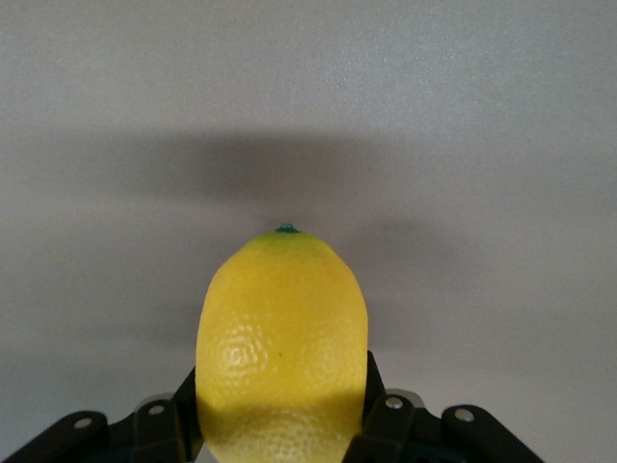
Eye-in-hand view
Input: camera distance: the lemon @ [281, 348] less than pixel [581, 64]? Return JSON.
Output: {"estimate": true}
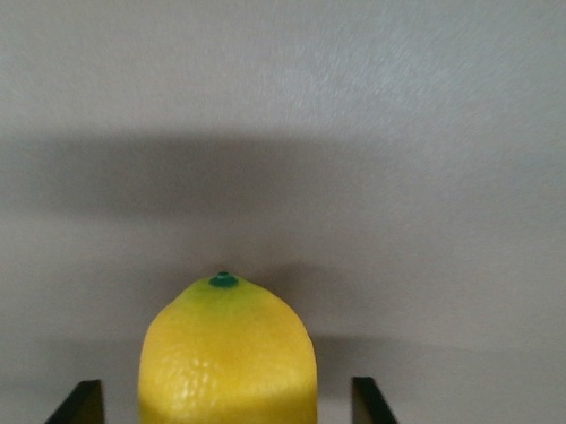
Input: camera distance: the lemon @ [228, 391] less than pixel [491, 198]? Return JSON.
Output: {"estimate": true}
